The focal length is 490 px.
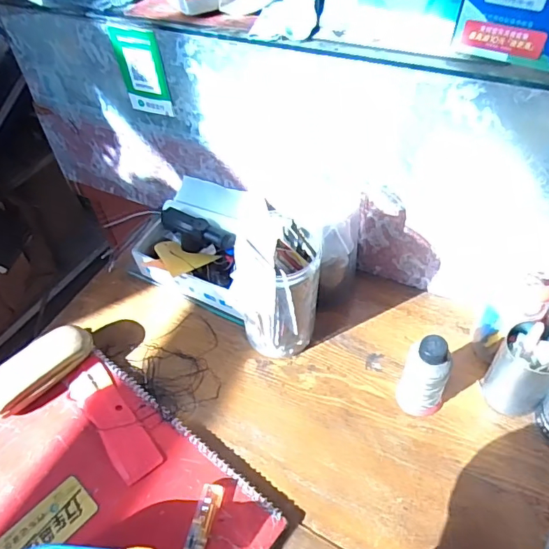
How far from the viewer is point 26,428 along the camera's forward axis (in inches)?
24.36

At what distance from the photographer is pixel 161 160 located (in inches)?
31.59

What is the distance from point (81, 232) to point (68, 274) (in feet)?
0.54

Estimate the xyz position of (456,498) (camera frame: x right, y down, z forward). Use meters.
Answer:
(0.202, 0.249, 0.543)

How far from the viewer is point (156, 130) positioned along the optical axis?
0.76 metres

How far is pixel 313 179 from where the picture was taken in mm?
690

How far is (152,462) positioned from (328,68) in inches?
19.91

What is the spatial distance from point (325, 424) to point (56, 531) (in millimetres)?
325

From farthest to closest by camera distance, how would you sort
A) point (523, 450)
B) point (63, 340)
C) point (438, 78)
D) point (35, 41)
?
point (35, 41)
point (63, 340)
point (523, 450)
point (438, 78)

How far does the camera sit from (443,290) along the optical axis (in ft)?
2.30

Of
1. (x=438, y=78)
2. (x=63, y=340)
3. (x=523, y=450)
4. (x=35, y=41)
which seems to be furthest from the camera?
(x=35, y=41)

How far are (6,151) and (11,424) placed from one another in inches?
40.98

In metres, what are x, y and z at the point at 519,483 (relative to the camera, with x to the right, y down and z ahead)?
(0.273, 0.234, 0.545)

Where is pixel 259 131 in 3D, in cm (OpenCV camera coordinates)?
(-2.1, -19.9, 68.1)

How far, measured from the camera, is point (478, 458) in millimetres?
566

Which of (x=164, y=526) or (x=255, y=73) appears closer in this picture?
(x=164, y=526)

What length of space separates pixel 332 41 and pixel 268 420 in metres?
0.46

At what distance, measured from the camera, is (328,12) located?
1.880 feet

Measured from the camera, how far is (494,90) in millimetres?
493

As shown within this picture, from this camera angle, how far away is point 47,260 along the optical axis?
5.198 ft

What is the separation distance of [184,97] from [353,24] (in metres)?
0.26

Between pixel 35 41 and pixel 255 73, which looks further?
pixel 35 41
